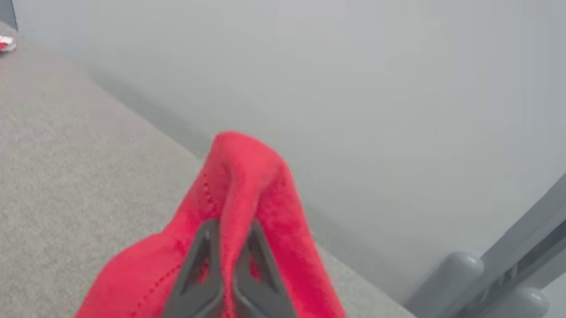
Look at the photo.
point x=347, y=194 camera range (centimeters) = 56
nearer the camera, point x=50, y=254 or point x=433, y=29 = point x=50, y=254
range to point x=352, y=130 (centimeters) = 52
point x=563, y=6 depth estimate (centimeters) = 36
